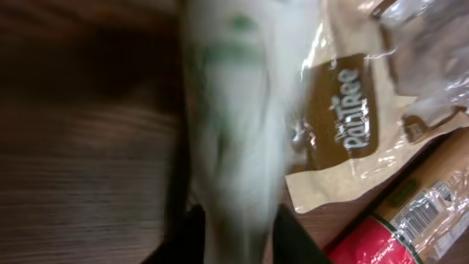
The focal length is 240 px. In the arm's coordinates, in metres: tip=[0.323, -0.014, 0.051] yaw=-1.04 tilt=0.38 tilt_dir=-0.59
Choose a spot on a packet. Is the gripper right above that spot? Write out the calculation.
Packet: at (407, 235)
Going straight down, the gripper lands at: (214, 183)
Error right in the image ≈ 0.169 m
Error up in the image ≈ -0.080 m
Image right, in the arm's axes = (cos(yaw), sin(yaw)) = (cos(-1.04), sin(-1.04)) = (0.506, -0.862)
Image up, in the arm's axes = (-sin(yaw), cos(yaw)) = (0.862, 0.506)
Move = error right × image right + error up × image up = 0.169 × (0.506, -0.862) + (-0.080) × (0.862, 0.506) = (0.017, -0.186) m
New position = tip + move = (0.323, -0.014) + (0.017, -0.186) = (0.340, -0.200) m
Distance to move = √(0.017² + (-0.186)²) = 0.187 m
Lined up (within 0.02 m)? 0.187 ≥ 0.02, so no
